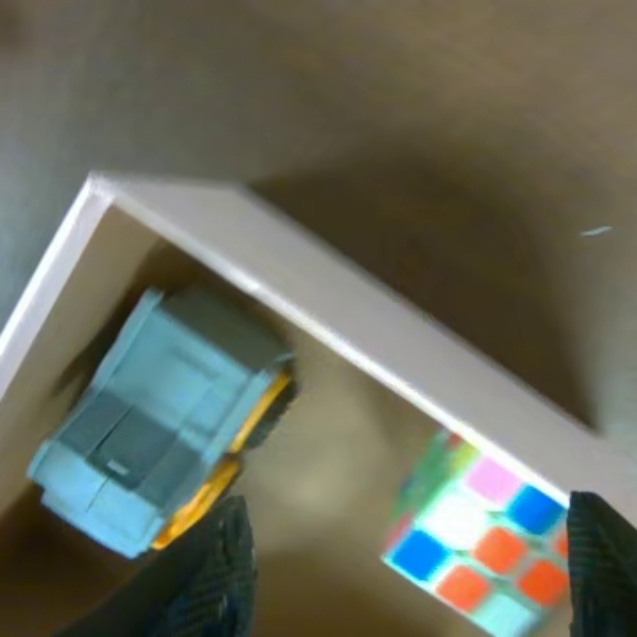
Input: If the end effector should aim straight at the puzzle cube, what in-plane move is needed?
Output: 1.1 inches right; 3.1 inches down
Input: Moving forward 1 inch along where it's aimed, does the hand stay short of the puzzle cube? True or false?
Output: True
